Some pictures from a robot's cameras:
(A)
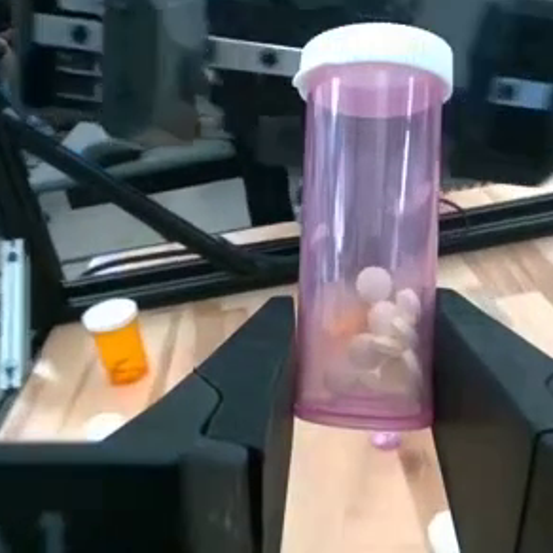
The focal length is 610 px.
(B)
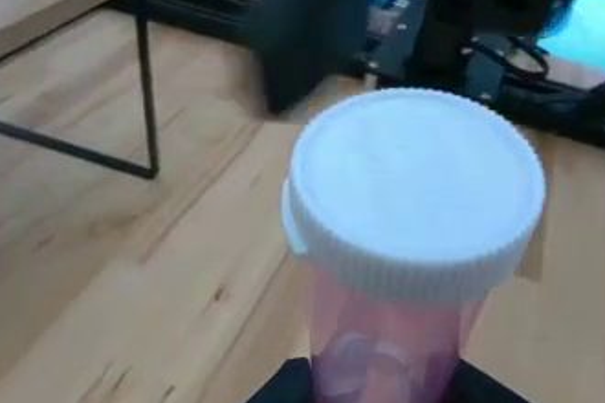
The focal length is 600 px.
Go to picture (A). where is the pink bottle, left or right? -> right
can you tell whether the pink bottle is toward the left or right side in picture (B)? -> right
